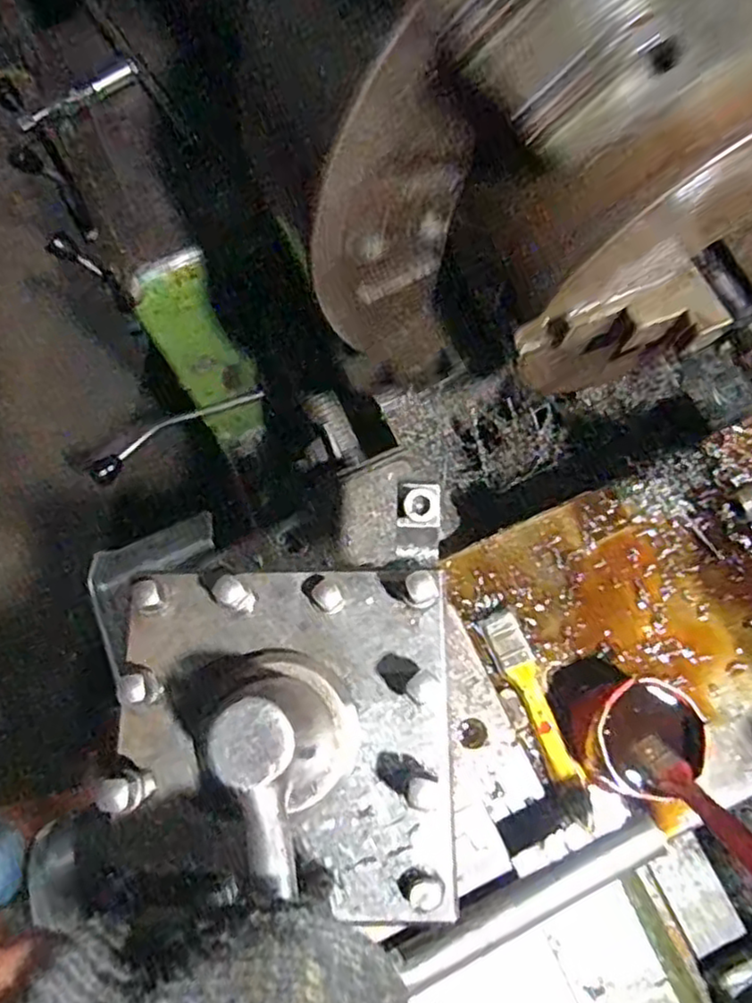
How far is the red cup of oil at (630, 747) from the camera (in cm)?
39.7
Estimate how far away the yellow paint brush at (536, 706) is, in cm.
42.5
